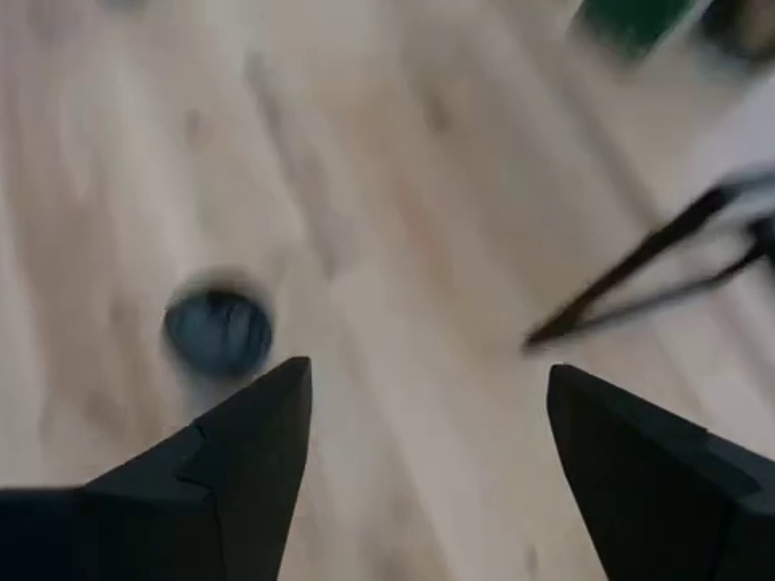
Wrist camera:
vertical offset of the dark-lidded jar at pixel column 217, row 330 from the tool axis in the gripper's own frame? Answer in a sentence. The up/down move of the end effector in its own frame that lines it up with the dark-lidded jar at pixel column 217, row 330 is 3.1 cm down.
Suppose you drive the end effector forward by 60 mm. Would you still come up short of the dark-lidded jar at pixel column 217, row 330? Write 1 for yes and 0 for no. 1
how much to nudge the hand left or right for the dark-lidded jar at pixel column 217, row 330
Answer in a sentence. To be in line with the dark-lidded jar at pixel column 217, row 330, the fingertips should slide 7.8 cm left.
